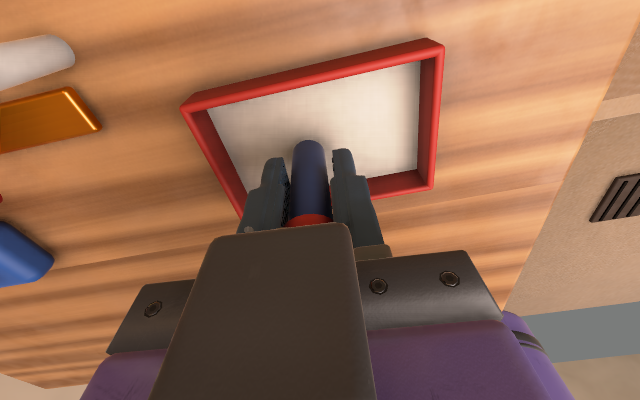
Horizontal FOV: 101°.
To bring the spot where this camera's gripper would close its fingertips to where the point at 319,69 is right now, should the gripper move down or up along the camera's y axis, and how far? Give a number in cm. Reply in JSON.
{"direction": "up", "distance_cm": 5.2}

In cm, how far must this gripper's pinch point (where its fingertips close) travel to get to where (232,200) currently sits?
6.2

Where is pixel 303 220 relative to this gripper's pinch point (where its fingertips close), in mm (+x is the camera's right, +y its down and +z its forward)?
(-2, 25, -49)

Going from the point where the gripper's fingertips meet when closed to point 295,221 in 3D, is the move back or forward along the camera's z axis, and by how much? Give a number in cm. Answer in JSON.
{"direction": "back", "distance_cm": 4.8}

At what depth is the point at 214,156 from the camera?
0.529 ft

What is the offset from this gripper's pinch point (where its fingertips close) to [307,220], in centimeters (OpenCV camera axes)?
(0.0, 2.5, -4.9)

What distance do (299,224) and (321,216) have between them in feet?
0.03

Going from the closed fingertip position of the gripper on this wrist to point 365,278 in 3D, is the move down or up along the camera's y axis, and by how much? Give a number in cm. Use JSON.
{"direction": "down", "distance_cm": 3.7}

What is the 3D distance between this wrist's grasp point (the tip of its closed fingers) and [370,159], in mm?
54

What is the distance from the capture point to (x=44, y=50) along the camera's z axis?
0.423 ft

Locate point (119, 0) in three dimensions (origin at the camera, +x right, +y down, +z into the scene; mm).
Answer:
(-100, -99, 131)

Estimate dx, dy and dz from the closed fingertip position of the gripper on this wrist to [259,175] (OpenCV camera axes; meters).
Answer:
(-0.039, -0.002, 0.037)

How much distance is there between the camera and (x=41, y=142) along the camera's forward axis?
6.61 inches

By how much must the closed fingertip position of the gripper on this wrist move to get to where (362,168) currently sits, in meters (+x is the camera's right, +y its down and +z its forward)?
(0.037, -0.007, 0.036)

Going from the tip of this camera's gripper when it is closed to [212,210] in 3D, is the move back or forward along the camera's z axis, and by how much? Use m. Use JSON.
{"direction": "forward", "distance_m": 0.062}

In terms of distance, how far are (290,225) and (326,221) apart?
1.5 centimetres

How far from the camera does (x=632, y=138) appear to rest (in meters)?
1.27

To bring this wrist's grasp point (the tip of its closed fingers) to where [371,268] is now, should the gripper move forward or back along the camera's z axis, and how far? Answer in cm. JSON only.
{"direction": "back", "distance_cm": 8.6}

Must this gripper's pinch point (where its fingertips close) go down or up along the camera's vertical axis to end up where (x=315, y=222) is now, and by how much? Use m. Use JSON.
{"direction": "down", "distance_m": 0.025}
